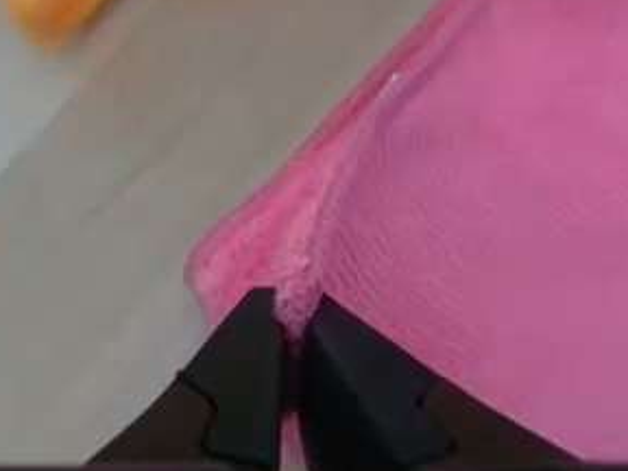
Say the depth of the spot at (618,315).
5.9 in

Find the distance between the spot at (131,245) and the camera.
6.2 in

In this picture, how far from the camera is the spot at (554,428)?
5.6 in

